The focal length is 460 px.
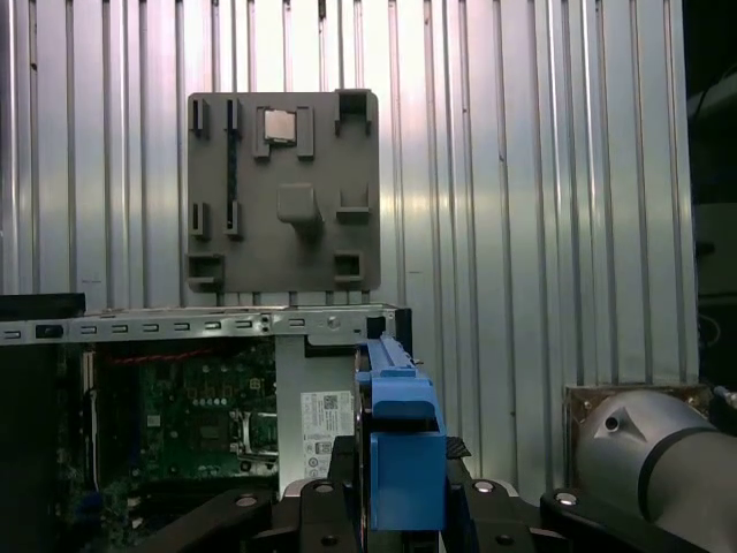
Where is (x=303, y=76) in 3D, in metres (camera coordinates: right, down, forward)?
(-0.070, -0.230, 0.510)

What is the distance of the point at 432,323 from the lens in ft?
1.666

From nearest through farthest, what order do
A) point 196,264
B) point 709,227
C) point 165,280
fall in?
1. point 196,264
2. point 165,280
3. point 709,227

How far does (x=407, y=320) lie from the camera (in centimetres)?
33.2

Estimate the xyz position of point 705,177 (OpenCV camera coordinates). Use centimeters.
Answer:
(100.9, -30.8, 134.2)

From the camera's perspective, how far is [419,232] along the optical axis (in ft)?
1.674

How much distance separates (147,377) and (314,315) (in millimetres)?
253

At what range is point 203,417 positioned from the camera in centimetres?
47.7

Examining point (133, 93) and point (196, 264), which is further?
point (133, 93)

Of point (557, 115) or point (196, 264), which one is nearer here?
point (196, 264)

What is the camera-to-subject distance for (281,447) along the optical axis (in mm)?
341

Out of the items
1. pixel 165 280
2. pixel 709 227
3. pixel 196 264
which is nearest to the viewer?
pixel 196 264

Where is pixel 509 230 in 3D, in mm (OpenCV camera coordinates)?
(162, -57, 514)

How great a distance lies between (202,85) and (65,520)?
48.2 centimetres

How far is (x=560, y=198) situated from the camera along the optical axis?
0.517 m

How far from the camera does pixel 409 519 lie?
123mm

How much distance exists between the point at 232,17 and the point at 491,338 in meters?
0.463

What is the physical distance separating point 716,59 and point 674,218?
3.773 ft

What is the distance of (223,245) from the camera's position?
49.4 cm

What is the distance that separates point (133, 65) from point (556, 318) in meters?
0.553

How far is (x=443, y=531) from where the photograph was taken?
0.125 m

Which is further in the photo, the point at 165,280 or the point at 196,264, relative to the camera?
the point at 165,280

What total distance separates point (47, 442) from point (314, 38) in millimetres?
512
